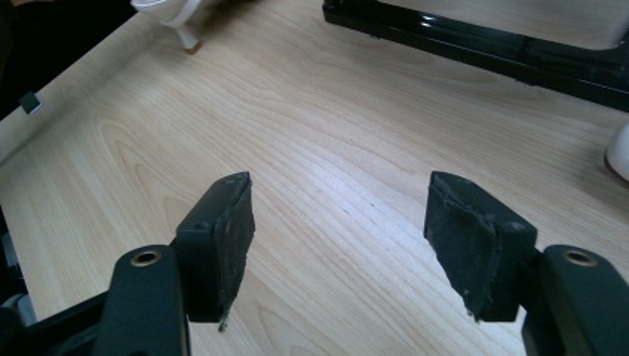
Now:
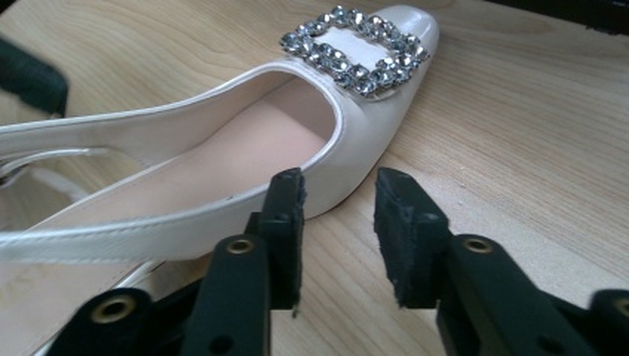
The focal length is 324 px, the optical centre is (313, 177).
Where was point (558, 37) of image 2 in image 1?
[498, 86]
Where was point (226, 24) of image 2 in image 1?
[267, 68]
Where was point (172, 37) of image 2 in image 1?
[225, 77]
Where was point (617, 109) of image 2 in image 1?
[531, 132]
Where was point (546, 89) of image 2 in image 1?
[489, 119]
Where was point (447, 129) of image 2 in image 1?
[423, 144]
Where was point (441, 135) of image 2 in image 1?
[419, 148]
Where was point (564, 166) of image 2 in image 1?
[496, 168]
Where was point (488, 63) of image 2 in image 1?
[452, 101]
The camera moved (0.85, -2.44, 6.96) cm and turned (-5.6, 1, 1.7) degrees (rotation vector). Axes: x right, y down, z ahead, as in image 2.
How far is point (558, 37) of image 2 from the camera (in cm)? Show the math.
Same point in image 1: (498, 86)
Lens distortion: small
With the camera's turn undone = (498, 86) rotated by (5.6, -1, -1.7) degrees = (493, 46)
Shift in x = 493 − 558 = -65 px
Pixels from centre = 493 − 313 = 180 px
Depth = (focal length × move right − pixels from centre × move ahead) / shift = (324 × 0.85 − 180 × 6.96) / (-65) = (275.4 − 1252.8) / (-65) = -977.4 / (-65) = 15.0 cm
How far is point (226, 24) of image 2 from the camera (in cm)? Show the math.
Same point in image 1: (267, 68)
Lens distortion: small
With the camera's turn undone = (267, 68) rotated by (5.6, -1, -1.7) degrees = (255, 33)
Shift in x = 255 − 226 = 29 px
Pixels from centre = 255 − 313 = -58 px
Depth = (focal length × move right − pixels from centre × move ahead) / shift = (324 × 0.85 − (-58) × 6.96) / 29 = (275.4 − (-403.68)) / 29 = 679.08 / 29 = 23.4 cm
